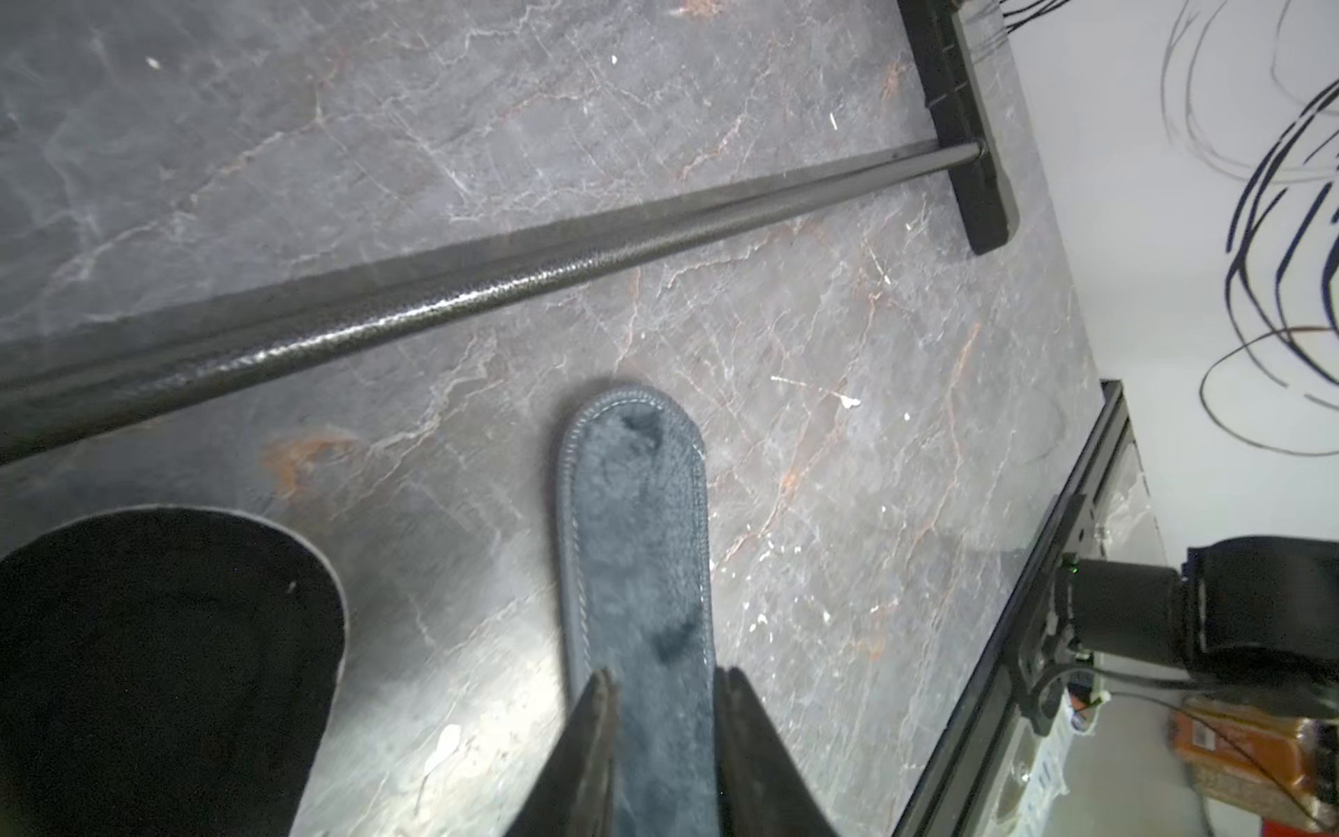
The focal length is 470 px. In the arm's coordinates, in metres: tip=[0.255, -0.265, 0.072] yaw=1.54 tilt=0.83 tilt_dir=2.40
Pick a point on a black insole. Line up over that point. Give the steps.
Black insole: at (158, 651)
Going straight down, the gripper lands at: (544, 617)
Offset right in the image ≈ -0.086 m
Offset up in the image ≈ 0.006 m (measured parallel to the ground, though from here the point appears below the landing spot)
Image right, in the arm's axes = (cos(yaw), sin(yaw)) = (cos(1.54), sin(1.54)) = (0.031, 1.000)
Image up, in the arm's axes = (-sin(yaw), cos(yaw)) = (-1.000, 0.031)
Move = offset right × image right + offset up × image up = -0.086 × (0.031, 1.000) + 0.006 × (-1.000, 0.031) = (-0.009, -0.086) m
Target = tip + move = (0.255, -0.265) + (-0.009, -0.086) = (0.246, -0.351) m
Length of the move = √((-0.009)² + (-0.086)²) = 0.086 m
Lined up before moving (within 0.02 m)? 0.086 ≥ 0.02, so no
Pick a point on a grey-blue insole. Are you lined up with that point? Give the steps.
Grey-blue insole: at (639, 551)
Going straight down, the gripper lands at: (544, 617)
Offset right in the image ≈ 0.034 m
Offset up in the image ≈ 0.017 m
Image right, in the arm's axes = (cos(yaw), sin(yaw)) = (cos(1.54), sin(1.54)) = (0.031, 1.000)
Image up, in the arm's axes = (-sin(yaw), cos(yaw)) = (-1.000, 0.031)
Move = offset right × image right + offset up × image up = 0.034 × (0.031, 1.000) + 0.017 × (-1.000, 0.031) = (-0.016, 0.035) m
Target = tip + move = (0.255, -0.265) + (-0.016, 0.035) = (0.239, -0.230) m
Length of the move = √((-0.016)² + 0.035²) = 0.038 m
Lined up (within 0.02 m)? 0.038 ≥ 0.02, so no
